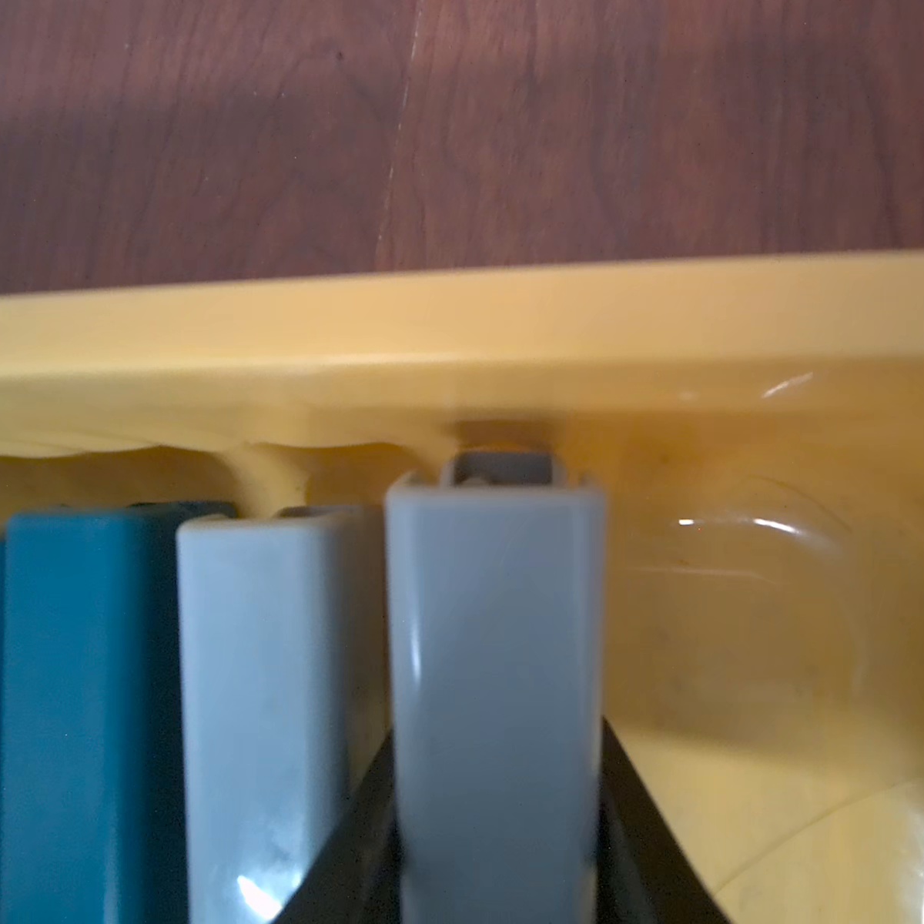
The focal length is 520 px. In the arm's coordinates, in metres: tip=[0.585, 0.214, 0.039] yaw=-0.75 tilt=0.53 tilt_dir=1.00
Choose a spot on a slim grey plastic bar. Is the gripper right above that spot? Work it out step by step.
Slim grey plastic bar: pixel (279, 582)
Spot straight below the gripper: (521, 707)
Offset right in the image ≈ -0.036 m
Offset up in the image ≈ 0.031 m
Image right, in the arm's axes = (cos(yaw), sin(yaw)) = (cos(-0.75), sin(-0.75)) = (0.732, -0.682)
Image up, in the arm's axes = (-sin(yaw), cos(yaw)) = (0.682, 0.732)
Move = offset right × image right + offset up × image up = -0.036 × (0.732, -0.682) + 0.031 × (0.682, 0.732) = (-0.005, 0.047) m
Goal = tip + move = (0.585, 0.214) + (-0.005, 0.047) = (0.580, 0.261) m
Length of the move = √((-0.005)² + 0.047²) = 0.047 m
Lined up (within 0.02 m)? 0.047 ≥ 0.02, so no
